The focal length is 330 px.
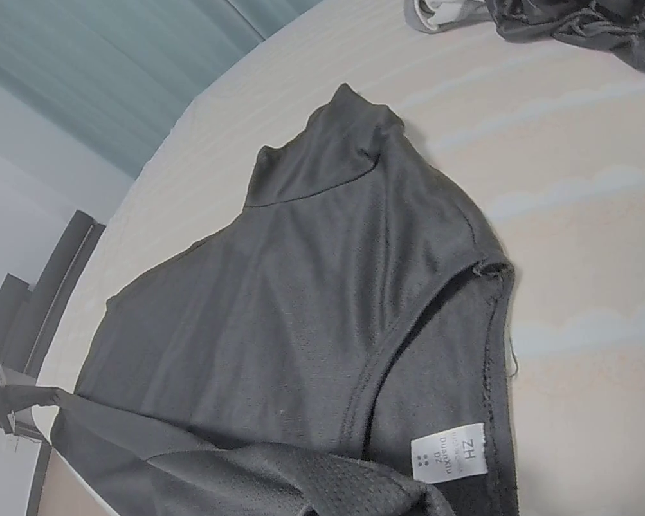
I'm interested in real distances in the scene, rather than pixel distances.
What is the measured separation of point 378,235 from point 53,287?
254.1 centimetres

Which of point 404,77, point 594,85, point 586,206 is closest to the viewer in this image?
point 586,206

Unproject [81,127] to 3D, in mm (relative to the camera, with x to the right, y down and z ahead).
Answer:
(-1711, -1014, 2083)

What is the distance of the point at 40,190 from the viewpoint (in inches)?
78.48

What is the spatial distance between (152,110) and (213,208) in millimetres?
1982

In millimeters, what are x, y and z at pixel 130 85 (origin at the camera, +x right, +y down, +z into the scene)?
(-1138, -1083, 1798)

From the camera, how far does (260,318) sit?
0.752 ft

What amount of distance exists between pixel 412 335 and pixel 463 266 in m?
0.041

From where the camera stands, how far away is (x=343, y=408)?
5.94 inches

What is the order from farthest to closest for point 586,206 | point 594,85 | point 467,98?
point 467,98, point 594,85, point 586,206

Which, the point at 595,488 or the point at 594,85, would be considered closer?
the point at 595,488

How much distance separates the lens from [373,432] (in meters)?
0.135

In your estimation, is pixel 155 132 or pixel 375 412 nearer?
pixel 375 412

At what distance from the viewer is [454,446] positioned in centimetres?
11.1

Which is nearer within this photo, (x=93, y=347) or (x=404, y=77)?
(x=404, y=77)

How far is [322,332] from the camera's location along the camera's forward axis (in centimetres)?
18.9

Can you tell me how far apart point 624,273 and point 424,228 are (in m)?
0.102

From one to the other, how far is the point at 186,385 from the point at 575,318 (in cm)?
26.5

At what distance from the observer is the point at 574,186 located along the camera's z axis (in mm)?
147

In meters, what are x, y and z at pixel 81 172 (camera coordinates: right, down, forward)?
(-1.788, -0.715, 2.207)

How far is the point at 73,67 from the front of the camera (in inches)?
65.81

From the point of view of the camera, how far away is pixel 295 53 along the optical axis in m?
0.705

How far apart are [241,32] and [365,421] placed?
1.843 meters
